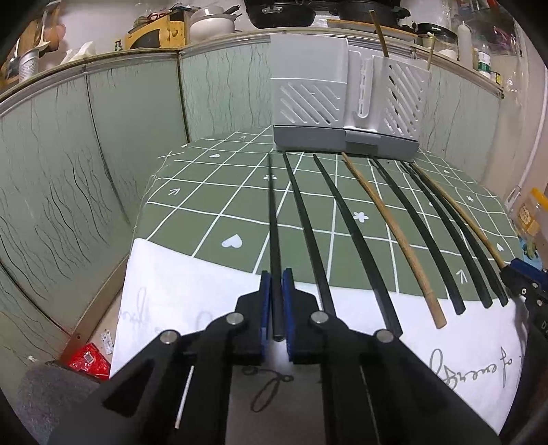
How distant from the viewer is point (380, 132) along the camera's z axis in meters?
0.26

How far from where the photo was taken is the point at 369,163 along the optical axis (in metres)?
0.27

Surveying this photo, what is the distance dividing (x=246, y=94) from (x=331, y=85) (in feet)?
1.85

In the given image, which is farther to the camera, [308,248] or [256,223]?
[256,223]

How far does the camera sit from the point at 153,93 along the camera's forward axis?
56.7cm

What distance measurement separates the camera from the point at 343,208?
0.595 ft

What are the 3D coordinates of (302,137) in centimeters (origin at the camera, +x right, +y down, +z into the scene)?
(4.0, -12.7, 27.4)

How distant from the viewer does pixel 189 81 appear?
2.180ft

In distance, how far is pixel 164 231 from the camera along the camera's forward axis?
16.4 cm

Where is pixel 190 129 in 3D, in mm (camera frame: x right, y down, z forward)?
(-376, -438, 817)

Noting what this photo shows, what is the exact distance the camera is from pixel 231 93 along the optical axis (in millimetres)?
675

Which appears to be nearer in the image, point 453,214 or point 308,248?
point 308,248

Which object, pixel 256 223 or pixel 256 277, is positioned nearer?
pixel 256 277

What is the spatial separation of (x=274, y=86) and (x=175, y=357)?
29.4 cm

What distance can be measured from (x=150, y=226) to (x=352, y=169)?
234 millimetres

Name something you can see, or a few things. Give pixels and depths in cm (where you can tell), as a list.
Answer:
- grey utensil holder (346, 102): 24.3 cm
- green checked tablecloth (212, 205): 19.2 cm
- red packet (89, 359)

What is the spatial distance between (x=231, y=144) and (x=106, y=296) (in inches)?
26.08

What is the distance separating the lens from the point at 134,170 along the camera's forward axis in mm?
597
